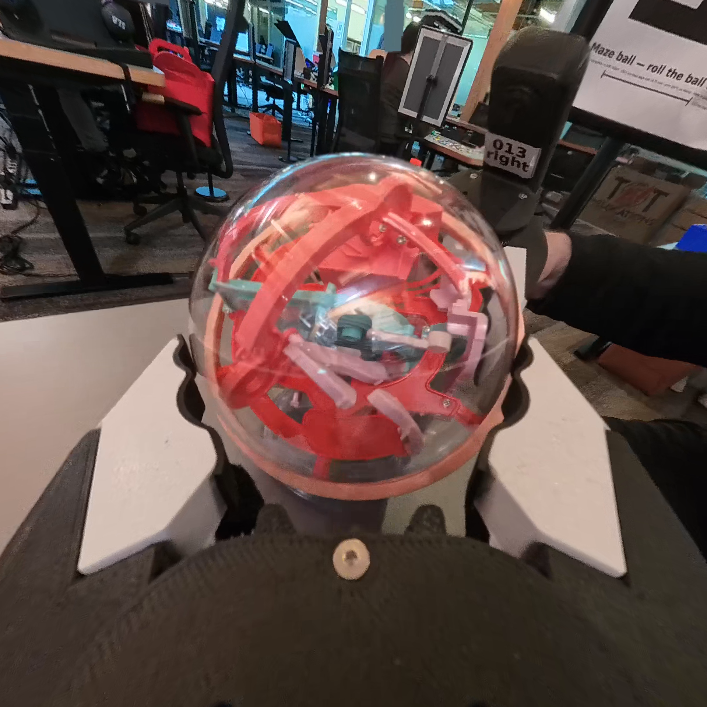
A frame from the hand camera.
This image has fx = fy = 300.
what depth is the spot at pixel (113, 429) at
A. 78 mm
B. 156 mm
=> A
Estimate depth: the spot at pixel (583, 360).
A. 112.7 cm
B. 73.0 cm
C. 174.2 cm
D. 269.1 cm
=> C
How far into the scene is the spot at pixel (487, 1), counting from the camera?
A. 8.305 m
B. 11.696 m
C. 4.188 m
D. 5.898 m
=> C
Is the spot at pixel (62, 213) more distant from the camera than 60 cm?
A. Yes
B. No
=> A
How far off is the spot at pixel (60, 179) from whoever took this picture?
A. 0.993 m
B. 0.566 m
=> A
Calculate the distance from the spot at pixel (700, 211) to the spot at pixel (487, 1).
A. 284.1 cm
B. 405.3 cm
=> B
